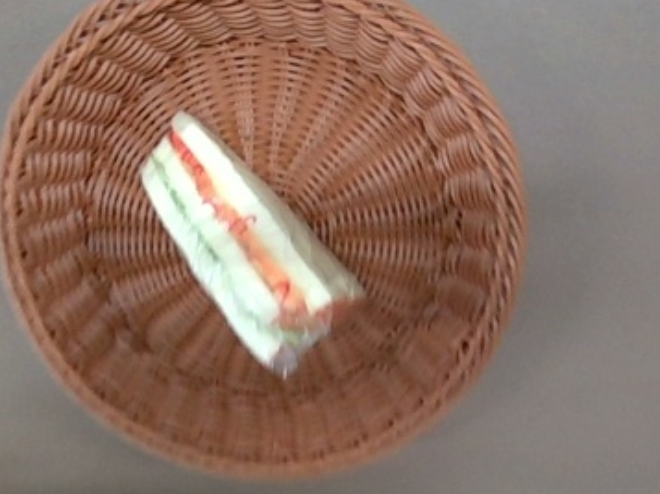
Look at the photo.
The basket is roughly 288 mm across.
Out of the basket and the sandwich, closest to the camera is the sandwich.
The segment joining the basket at (60, 343) and the sandwich at (246, 241) has a length of 146 mm.
